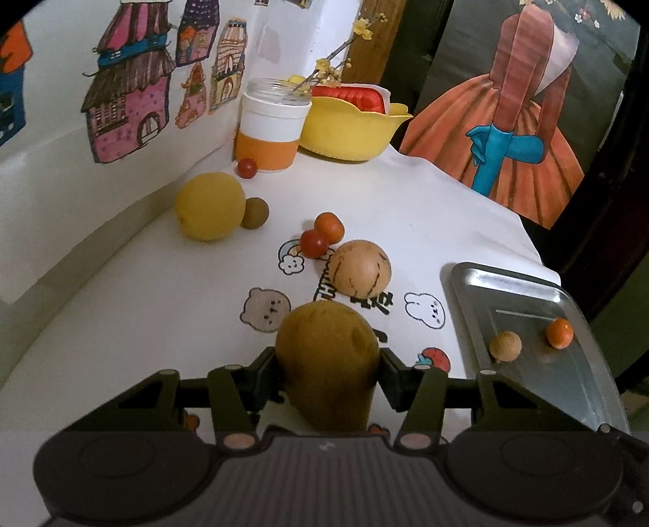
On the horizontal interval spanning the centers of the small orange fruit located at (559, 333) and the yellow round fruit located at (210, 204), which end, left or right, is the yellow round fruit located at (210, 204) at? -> left
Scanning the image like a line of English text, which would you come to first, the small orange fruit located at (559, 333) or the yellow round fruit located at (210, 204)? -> the yellow round fruit
